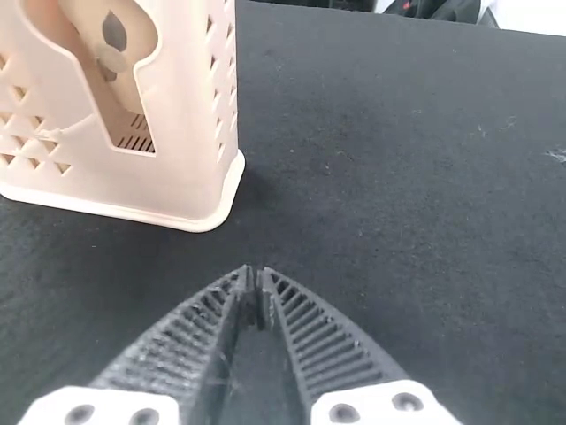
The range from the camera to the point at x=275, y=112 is 27.3 cm.
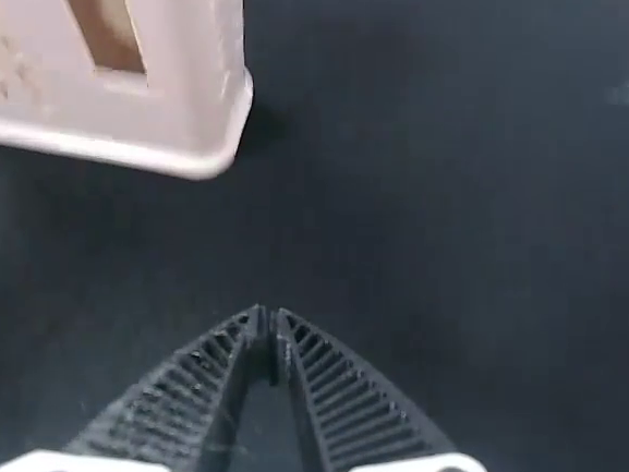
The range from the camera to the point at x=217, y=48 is 20.2 cm.
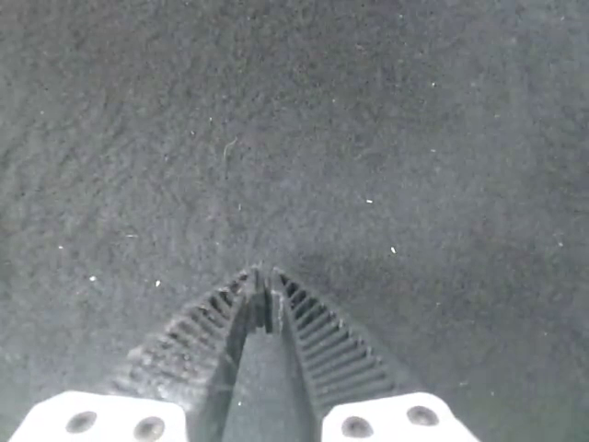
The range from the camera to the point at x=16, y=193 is 15.0 cm.
